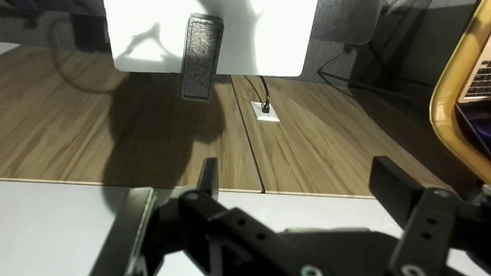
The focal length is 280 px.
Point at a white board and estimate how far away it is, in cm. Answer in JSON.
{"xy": [282, 50], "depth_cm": 44.9}
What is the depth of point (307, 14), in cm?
42.7
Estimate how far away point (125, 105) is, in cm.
93.0
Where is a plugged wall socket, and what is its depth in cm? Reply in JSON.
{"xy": [265, 111], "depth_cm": 101.3}
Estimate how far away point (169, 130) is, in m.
0.840
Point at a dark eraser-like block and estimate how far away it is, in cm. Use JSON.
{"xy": [203, 57], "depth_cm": 42.0}
